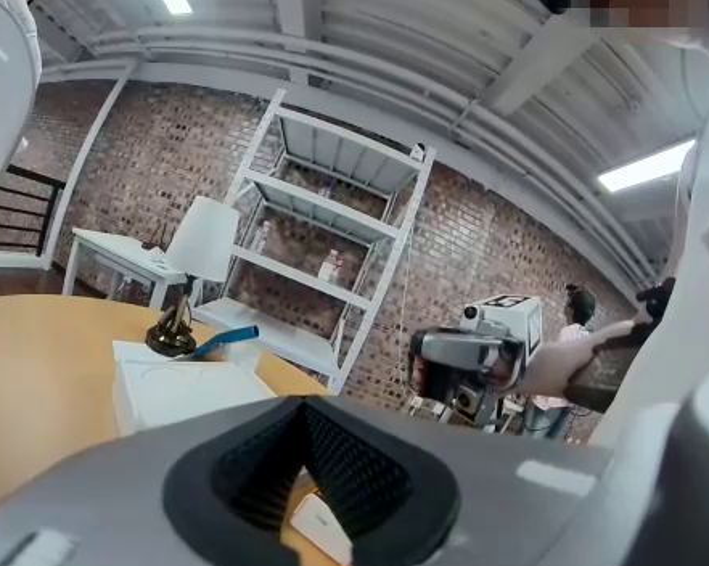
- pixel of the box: <187, 381>
